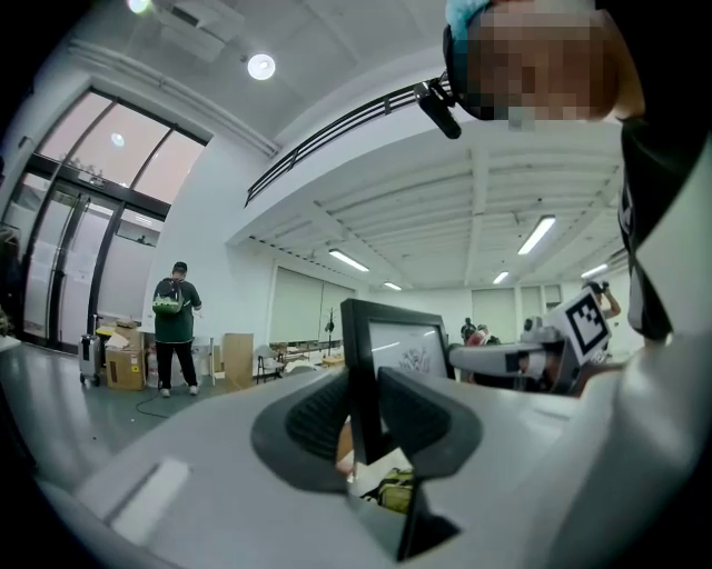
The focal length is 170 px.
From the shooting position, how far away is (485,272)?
13.846 feet

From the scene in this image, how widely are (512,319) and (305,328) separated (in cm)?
690.0

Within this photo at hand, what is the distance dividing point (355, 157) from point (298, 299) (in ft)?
12.407

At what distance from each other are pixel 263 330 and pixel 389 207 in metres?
3.387

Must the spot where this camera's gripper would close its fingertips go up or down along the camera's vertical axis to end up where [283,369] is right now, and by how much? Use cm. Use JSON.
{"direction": "down", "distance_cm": 175.9}

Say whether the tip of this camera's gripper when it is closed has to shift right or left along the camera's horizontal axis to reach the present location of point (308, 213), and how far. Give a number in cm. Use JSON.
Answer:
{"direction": "left", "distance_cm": 69.6}

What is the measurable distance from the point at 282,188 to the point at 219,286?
218.1 cm

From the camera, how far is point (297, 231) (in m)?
2.769

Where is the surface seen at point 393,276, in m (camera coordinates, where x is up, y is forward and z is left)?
(0.223, 5.028, -0.964)

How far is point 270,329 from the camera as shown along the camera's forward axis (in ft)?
11.278

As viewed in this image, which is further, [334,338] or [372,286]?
[372,286]

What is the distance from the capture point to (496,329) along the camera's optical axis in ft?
16.074

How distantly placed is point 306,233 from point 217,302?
2.069m

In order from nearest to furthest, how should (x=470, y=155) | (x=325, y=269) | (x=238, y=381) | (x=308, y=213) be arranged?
(x=470, y=155)
(x=308, y=213)
(x=238, y=381)
(x=325, y=269)

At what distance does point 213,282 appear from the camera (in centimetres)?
238.0

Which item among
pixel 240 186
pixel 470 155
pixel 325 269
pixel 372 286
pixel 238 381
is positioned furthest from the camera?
pixel 372 286

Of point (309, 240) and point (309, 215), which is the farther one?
point (309, 240)

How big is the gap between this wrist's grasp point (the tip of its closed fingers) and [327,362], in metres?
3.795

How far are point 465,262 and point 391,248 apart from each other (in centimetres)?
199.0

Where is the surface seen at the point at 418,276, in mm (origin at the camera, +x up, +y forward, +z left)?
(227, 5031, -1780)

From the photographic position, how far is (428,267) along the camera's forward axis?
13.806 ft

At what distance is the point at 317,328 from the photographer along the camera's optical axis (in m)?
4.691

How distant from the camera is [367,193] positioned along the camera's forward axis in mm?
1846

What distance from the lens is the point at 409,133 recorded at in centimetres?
88.6

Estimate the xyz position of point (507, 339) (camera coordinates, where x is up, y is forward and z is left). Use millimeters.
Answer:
(-1997, 4612, -5174)

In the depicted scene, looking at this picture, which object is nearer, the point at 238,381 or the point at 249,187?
the point at 238,381

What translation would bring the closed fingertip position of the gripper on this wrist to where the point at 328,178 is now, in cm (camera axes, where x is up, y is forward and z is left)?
(98.8, 120.6, 30.1)
